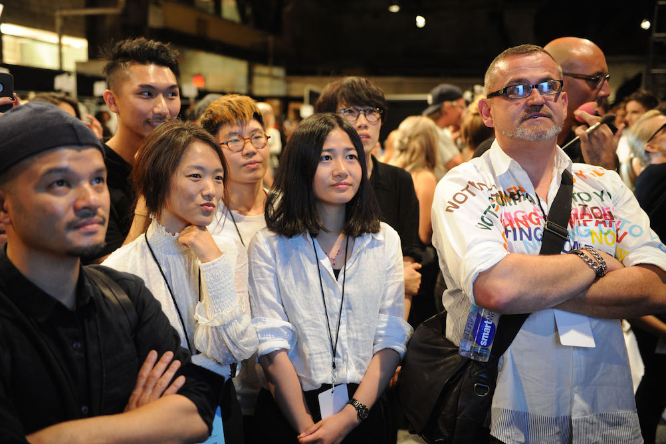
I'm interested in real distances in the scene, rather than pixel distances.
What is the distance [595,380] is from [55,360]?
1.68m

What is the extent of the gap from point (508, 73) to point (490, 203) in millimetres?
534

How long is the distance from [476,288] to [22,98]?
18.2ft

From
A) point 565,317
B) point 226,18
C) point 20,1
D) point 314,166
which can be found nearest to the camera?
point 565,317

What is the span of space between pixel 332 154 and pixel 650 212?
64.5 inches

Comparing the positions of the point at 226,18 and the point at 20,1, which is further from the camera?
the point at 226,18

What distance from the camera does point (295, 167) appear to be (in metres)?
2.27

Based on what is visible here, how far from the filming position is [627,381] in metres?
1.91

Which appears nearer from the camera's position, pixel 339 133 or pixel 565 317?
pixel 565 317

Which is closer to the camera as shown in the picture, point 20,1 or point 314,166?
point 314,166

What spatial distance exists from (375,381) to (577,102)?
5.70 ft

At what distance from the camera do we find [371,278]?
7.20ft

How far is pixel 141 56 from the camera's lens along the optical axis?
266 cm

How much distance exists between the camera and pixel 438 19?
60.0ft

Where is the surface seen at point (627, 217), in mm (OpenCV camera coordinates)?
(1099, -17, 2018)

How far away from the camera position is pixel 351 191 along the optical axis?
7.29ft

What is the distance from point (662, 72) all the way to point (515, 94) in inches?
236

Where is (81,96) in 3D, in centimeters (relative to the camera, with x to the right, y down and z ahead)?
(-340, -170, 731)

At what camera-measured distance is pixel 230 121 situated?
101 inches

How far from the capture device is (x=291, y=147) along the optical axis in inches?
89.7

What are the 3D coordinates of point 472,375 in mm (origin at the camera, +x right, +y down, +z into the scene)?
(483, 528, 1868)

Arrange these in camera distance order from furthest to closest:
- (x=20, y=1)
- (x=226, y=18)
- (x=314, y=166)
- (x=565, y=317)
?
(x=226, y=18) > (x=20, y=1) > (x=314, y=166) > (x=565, y=317)

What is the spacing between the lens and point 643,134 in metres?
3.15
